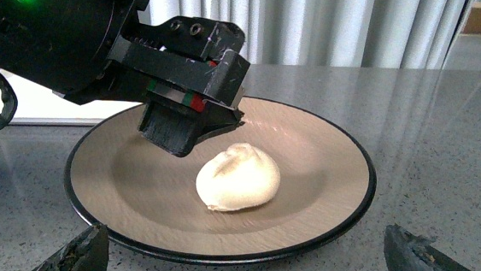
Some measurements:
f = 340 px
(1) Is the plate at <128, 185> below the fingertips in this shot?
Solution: no
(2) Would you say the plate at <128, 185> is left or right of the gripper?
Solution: left
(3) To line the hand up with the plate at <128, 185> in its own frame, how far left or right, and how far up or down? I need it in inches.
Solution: 2.8 inches left; 3.1 inches down
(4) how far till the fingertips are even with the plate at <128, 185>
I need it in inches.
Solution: approximately 5.4 inches
